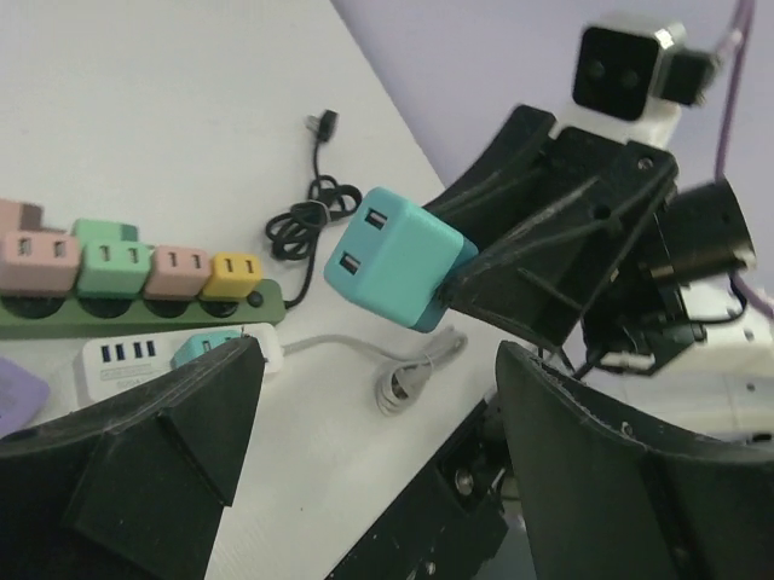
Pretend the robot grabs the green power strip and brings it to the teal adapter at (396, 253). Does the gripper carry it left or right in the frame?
Right

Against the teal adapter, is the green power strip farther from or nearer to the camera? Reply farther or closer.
Farther

